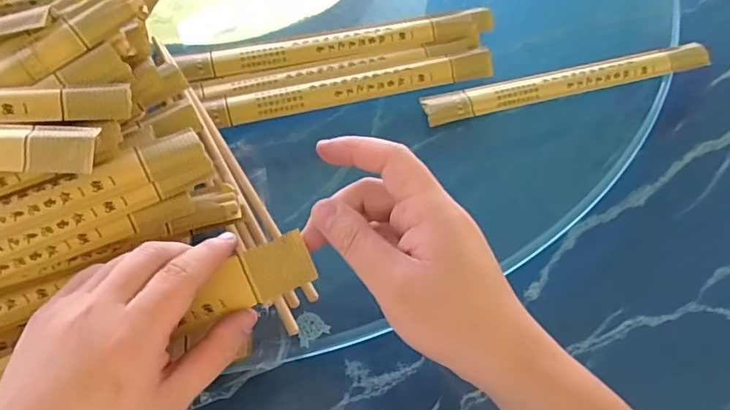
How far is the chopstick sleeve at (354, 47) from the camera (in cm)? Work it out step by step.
Edges: (182, 71), (492, 21)
Real size ≈ 26.7 cm
Apparent size = √((492 - 182)² + (71 - 21)²) = 314 px
Focal length ≈ 520 px
Depth = focal length · real size / apparent size = 520 · 26.7 / 314 = 44.2 cm
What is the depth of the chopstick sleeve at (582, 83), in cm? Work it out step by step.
Edges: (424, 113), (707, 52)
Real size ≈ 24.7 cm
Apparent size = √((707 - 424)² + (113 - 52)²) = 289 px
Depth = focal length · real size / apparent size = 520 · 24.7 / 289 = 44.4 cm
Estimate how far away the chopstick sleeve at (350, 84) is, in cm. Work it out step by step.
Edges: (210, 116), (492, 60)
Real size ≈ 23.6 cm
Apparent size = √((492 - 210)² + (116 - 60)²) = 288 px
Depth = focal length · real size / apparent size = 520 · 23.6 / 288 = 42.6 cm
